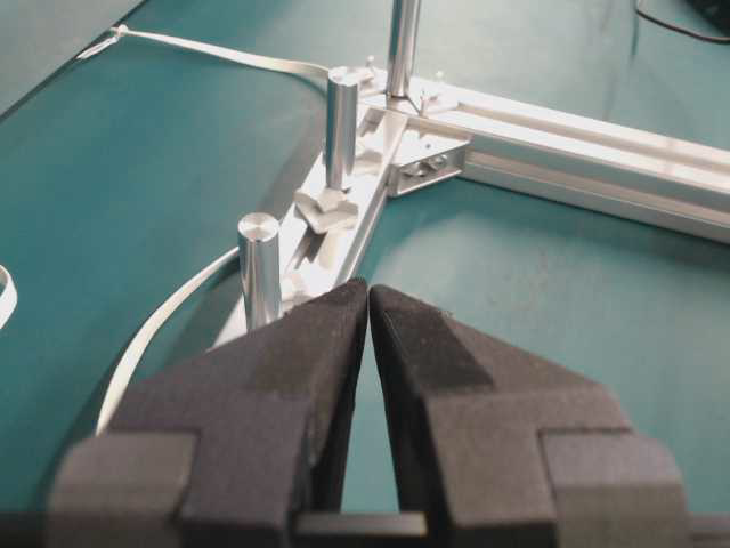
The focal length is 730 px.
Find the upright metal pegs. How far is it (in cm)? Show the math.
Location: (260, 268)
Edge pixels: (240, 271), (280, 270)
Apparent size = sqrt((280 - 240)^2 + (271 - 270)^2) = 40 px
Real size: about 1.1 cm
Depth = focal length * real size / apparent size = 730 * 1.1 / 40 = 20.1 cm
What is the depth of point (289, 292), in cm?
24.8
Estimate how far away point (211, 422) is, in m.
0.091
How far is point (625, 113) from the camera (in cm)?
39.9
